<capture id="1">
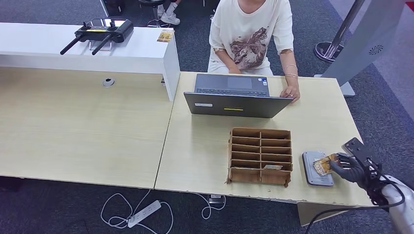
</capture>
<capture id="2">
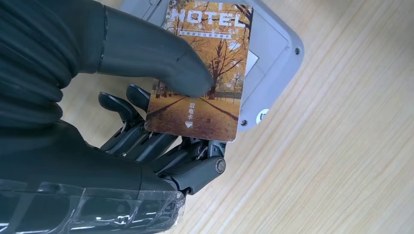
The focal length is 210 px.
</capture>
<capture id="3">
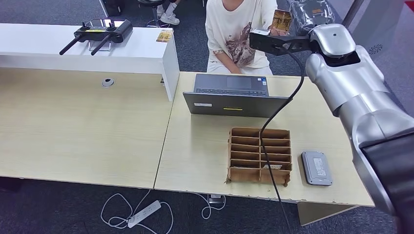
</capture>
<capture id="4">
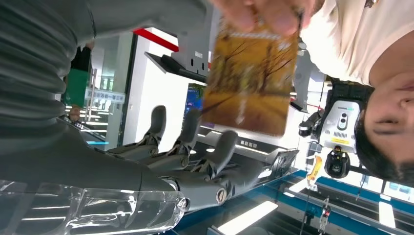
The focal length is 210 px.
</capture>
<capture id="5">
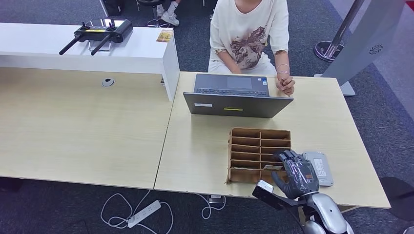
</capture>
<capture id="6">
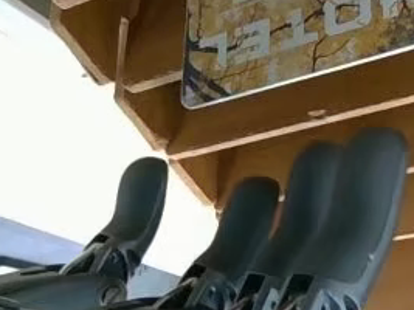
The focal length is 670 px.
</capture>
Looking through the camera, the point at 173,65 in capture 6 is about 0.166 m away.
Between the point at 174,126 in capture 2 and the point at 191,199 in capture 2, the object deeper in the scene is the point at 191,199 in capture 2.
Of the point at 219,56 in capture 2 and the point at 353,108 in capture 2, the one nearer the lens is the point at 219,56 in capture 2.
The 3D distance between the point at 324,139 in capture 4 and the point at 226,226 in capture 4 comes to 1.554 m.
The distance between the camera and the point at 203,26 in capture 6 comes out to 0.134 m.
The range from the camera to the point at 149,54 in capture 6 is 0.173 m.
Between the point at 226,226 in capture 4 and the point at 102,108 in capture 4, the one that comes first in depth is the point at 226,226 in capture 4.
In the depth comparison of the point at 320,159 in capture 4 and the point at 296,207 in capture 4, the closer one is the point at 320,159 in capture 4.
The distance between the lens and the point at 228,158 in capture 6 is 0.204 m.
